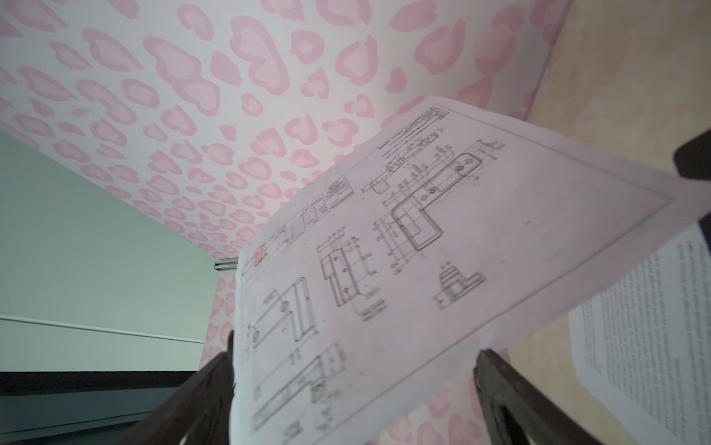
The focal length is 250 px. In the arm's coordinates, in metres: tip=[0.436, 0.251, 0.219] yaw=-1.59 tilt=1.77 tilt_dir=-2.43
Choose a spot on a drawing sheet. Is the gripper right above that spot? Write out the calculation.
Drawing sheet: pixel (384, 250)
Spot straight below the gripper: right of the picture
Error right in the picture: about 0.037 m (as if seen from straight overhead; perspective puts the point's pixel left of the landing spot)
Error up in the picture: about -0.049 m
Picture right, in the arm's axes = (cos(yaw), sin(yaw)) = (cos(-1.59), sin(-1.59)) = (-0.019, -1.000)
Picture up, in the arm's axes = (-sin(yaw), cos(yaw)) = (1.000, -0.019)
Move = error right * picture right + error up * picture up = 0.037 * (-0.019, -1.000) + (-0.049) * (1.000, -0.019) = (-0.050, -0.036) m
New position = tip + move = (0.436, 0.251) + (-0.050, -0.036) = (0.386, 0.215) m
Distance to move = sqrt((-0.050)^2 + (-0.036)^2) = 0.062 m
Lined up (within 0.02 m)? 0.062 >= 0.02, so no
